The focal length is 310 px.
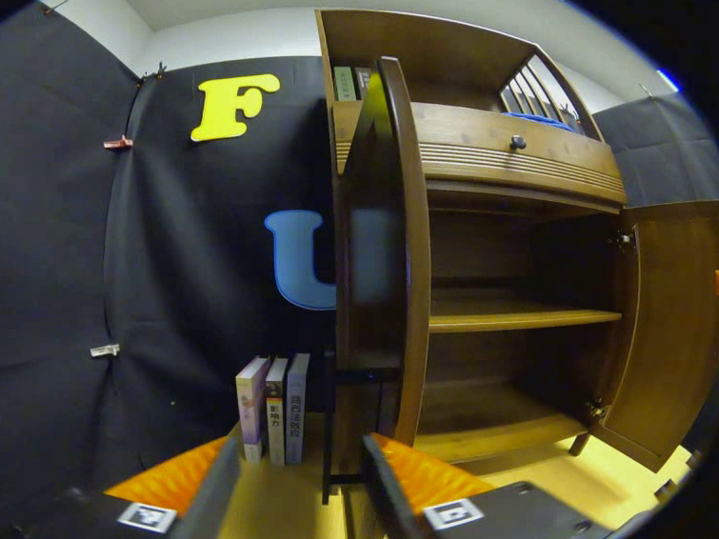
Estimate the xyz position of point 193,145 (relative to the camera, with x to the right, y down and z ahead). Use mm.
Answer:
(-492, -464, 785)

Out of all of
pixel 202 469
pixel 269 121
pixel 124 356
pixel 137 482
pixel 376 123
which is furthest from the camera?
pixel 269 121

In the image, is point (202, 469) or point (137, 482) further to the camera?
point (202, 469)

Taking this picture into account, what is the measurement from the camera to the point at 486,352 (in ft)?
2.563

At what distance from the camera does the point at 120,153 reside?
27.12 inches

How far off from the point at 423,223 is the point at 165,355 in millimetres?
935

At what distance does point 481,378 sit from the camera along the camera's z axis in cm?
77.7

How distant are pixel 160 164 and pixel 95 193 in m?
0.236

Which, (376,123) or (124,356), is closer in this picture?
(376,123)

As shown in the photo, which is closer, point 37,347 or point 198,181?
point 37,347

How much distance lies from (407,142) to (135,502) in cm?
19.1

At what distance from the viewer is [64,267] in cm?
49.4

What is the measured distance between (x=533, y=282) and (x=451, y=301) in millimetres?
327

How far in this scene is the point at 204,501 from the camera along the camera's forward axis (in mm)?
61

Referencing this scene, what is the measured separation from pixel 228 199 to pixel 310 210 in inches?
9.74

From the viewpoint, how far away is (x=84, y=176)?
0.549 m

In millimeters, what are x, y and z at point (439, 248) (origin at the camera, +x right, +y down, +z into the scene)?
(212, -66, 783)

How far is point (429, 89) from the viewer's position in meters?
0.814

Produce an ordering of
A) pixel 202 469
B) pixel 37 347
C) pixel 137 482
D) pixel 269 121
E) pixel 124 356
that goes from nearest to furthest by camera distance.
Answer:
1. pixel 137 482
2. pixel 202 469
3. pixel 37 347
4. pixel 124 356
5. pixel 269 121

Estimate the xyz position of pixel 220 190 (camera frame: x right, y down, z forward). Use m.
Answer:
(-0.395, -0.273, 0.802)

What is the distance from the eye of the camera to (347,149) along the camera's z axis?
0.409m

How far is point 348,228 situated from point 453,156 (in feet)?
0.692

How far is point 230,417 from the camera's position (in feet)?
2.706
